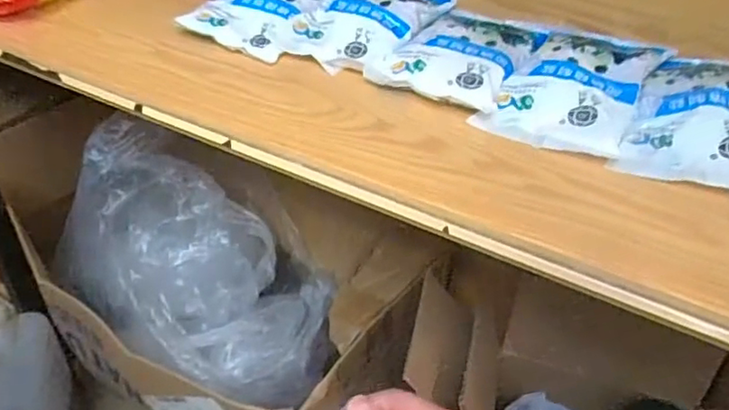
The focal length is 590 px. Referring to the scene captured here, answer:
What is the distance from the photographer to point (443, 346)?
0.565 meters

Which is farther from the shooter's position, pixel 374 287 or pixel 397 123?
pixel 374 287

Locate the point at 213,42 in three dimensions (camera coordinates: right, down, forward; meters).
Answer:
(-0.144, -0.156, 0.562)

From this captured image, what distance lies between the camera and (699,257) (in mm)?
371

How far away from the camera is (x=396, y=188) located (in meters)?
0.415

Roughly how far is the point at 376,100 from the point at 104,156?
1.089 feet

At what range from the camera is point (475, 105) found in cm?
47.5

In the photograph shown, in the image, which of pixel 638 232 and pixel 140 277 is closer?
pixel 638 232

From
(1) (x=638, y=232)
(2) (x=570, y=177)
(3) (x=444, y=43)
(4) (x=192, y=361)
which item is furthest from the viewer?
(4) (x=192, y=361)

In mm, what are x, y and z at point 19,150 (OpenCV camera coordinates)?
(-507, -81, 871)

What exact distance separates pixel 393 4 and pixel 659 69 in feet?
0.812

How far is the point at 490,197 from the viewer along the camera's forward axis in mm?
409

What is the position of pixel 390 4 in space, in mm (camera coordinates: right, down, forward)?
(25, -196, 569)

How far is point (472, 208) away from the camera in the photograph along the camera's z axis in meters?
0.401

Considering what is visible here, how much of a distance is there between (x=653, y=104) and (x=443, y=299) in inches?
10.33

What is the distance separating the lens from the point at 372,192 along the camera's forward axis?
0.414 meters

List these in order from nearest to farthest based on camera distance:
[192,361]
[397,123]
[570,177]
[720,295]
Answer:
[720,295] → [570,177] → [397,123] → [192,361]

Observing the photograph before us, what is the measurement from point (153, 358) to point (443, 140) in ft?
1.221

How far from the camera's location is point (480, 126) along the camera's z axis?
471mm

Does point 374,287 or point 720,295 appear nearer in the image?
point 720,295

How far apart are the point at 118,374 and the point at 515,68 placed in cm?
53.0

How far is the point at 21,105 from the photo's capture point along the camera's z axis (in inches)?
34.17

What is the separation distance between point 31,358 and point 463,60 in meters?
0.632
